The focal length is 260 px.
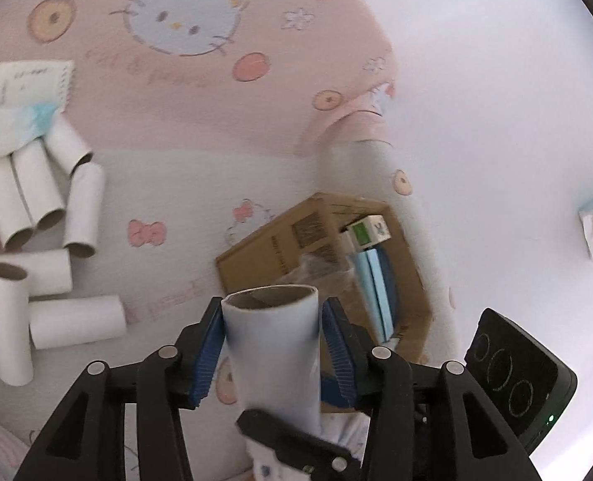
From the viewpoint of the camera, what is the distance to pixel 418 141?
0.572 metres

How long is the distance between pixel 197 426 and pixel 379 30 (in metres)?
0.788

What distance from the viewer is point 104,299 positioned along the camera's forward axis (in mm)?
189

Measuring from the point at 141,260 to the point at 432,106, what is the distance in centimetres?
72.3

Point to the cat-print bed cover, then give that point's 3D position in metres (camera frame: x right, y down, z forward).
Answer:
(202, 128), at (-0.172, -0.208, 0.418)

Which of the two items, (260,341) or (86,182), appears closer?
(260,341)

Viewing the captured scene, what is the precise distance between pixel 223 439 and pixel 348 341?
0.949ft

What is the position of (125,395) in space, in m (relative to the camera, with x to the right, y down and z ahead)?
(-0.056, 0.053, 0.059)

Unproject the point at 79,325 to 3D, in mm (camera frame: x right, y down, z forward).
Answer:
(-189, 77, 156)

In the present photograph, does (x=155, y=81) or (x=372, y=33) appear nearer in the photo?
(x=155, y=81)

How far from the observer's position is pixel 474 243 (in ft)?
1.687

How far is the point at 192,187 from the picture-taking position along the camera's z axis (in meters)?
0.372

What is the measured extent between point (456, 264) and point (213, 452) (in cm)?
61.5

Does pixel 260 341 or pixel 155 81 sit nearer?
pixel 260 341

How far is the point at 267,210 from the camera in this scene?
0.498 m

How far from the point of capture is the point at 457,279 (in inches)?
20.96

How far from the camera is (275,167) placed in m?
0.566

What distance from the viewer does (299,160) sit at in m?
0.604
